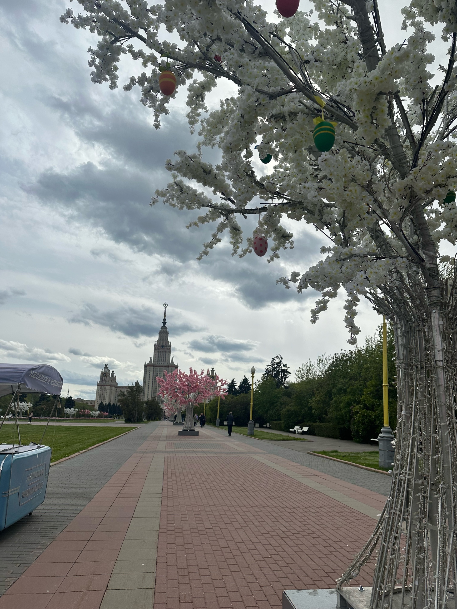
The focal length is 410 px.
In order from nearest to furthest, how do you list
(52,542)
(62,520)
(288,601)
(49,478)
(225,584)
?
(288,601) < (225,584) < (52,542) < (62,520) < (49,478)

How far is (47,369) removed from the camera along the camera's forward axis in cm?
644

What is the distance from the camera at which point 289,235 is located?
441 centimetres

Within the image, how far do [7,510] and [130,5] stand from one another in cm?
568

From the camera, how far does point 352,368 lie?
3344 cm

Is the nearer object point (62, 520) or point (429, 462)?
point (429, 462)

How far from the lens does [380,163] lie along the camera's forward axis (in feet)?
12.2

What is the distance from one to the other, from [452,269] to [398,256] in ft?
2.35

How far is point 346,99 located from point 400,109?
0.46 meters

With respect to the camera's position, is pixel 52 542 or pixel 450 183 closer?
pixel 450 183

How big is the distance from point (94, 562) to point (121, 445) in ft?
48.9

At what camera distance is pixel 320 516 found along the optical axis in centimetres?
706

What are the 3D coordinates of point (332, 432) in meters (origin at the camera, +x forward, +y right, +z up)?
(32.22, 8.11, -9.95)

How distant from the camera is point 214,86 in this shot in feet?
14.6

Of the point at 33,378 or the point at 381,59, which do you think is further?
the point at 33,378

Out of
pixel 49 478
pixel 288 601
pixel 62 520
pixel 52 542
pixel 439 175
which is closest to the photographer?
pixel 439 175

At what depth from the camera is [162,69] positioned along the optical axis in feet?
12.0

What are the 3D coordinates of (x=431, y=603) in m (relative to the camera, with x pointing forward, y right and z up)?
(2.79, 1.37, -2.02)

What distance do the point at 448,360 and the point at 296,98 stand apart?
7.52 feet

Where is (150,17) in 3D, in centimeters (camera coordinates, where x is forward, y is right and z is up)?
(345, -65, 238)

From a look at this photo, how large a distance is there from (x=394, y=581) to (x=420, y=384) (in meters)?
1.42

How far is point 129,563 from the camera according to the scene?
181 inches

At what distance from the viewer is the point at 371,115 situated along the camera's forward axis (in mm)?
2611
